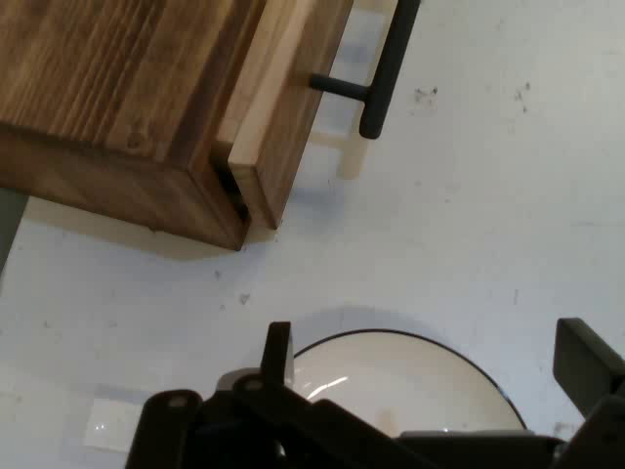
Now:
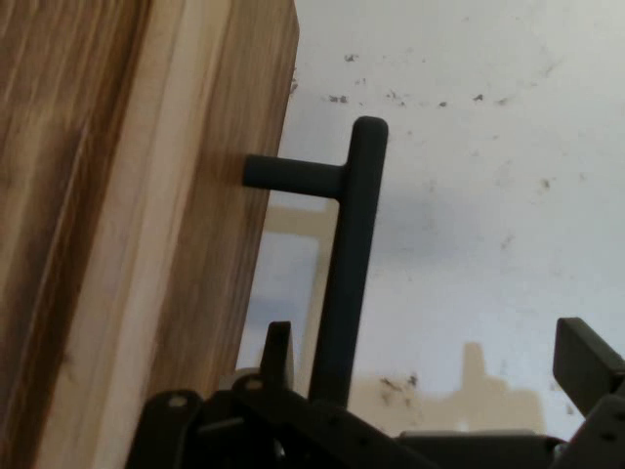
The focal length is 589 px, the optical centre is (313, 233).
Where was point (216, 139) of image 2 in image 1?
out of view
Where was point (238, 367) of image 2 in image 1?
[329, 77]
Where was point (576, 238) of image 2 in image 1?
[541, 25]
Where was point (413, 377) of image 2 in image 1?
[435, 89]
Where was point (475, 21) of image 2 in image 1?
out of view
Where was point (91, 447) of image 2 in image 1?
[295, 0]
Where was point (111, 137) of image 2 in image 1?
out of view
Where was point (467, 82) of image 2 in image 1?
out of view
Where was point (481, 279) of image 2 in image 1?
[482, 42]
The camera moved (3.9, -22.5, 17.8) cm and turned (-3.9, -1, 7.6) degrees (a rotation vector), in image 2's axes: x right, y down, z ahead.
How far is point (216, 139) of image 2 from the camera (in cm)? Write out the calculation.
Match in image 1: out of view, so can't triangulate
Depth by eye ≈ 20.8 cm
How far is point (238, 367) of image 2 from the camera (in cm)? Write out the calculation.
Match in image 1: (329, 77)
Lens distortion: small
Corrected for the turn = (329, 77) rotated by (3.9, 1, -7.6) degrees = (316, 32)
Parallax in y = 32 − 367 = -335 px
Pixels from centre = 32 − 233 = -201 px
Depth = (focal length × move down − pixels from centre × move ahead) ÷ parallax = (589 × (-22.5) − (-201) × 17.8) ÷ (-335) = (-13252.5 − (-3577.8)) ÷ (-335) = -9674.7 ÷ (-335) = 28.9 cm
